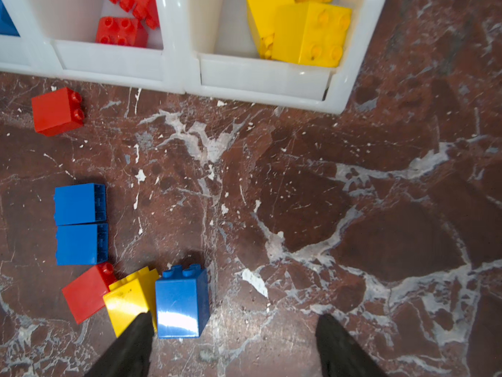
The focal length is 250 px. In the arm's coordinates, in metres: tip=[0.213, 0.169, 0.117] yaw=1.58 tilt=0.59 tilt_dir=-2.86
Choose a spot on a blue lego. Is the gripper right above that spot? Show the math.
Blue lego: at (182, 304)
Where the gripper would land: (252, 262)
Gap right in the image ≈ -0.048 m
Gap up in the image ≈ -0.023 m
Image right, in the arm's axes = (cos(yaw), sin(yaw)) = (cos(1.58), sin(1.58)) = (-0.009, 1.000)
Image up, in the arm's axes = (-sin(yaw), cos(yaw)) = (-1.000, -0.009)
Move = gap right × image right + gap up × image up = -0.048 × (-0.009, 1.000) + (-0.023) × (-1.000, -0.009) = (0.023, -0.048) m
Goal = tip + move = (0.213, 0.169) + (0.023, -0.048) = (0.236, 0.121) m
Distance to move = √(0.023² + (-0.048)²) = 0.053 m
Lined up (within 0.02 m)? 0.053 ≥ 0.02, so no
